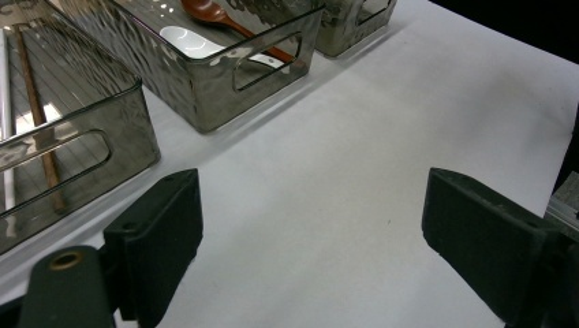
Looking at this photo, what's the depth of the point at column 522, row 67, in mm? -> Somewhere near 410mm.
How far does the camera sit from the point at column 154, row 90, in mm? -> Its depth is about 278mm.
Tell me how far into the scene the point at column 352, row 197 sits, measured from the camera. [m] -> 0.245m, roughly.
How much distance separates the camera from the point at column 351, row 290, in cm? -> Roughly 20.0cm.
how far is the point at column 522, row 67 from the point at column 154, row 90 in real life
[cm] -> Approximately 47.5cm.
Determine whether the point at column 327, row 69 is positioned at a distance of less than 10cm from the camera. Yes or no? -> No.
